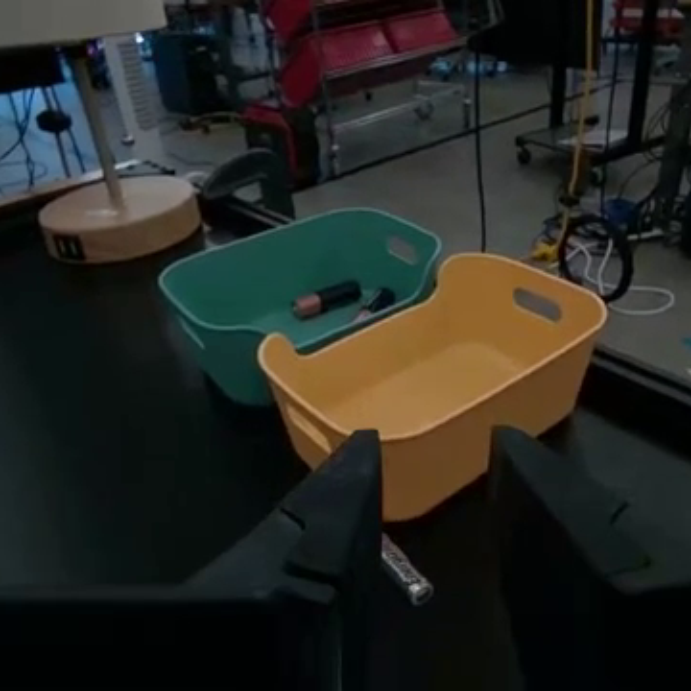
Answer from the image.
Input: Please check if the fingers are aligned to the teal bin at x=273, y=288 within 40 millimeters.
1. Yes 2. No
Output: 2.
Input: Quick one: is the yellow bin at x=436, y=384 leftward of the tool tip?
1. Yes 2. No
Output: 2.
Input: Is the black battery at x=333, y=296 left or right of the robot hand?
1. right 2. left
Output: 2.
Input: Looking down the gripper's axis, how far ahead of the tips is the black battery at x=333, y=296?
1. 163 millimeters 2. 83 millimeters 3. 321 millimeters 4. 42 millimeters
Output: 3.
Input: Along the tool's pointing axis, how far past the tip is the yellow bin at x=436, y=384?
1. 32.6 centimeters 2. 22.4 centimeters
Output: 2.
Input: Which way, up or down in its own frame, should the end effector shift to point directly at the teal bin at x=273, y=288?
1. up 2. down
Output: 2.
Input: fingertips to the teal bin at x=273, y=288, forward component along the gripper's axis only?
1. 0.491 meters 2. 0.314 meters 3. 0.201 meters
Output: 2.
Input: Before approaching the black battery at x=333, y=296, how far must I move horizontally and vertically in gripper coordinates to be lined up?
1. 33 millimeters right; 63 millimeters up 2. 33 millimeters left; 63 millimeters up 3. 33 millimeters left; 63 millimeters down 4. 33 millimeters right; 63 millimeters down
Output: 3.
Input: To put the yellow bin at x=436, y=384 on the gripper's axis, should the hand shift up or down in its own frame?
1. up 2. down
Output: 2.
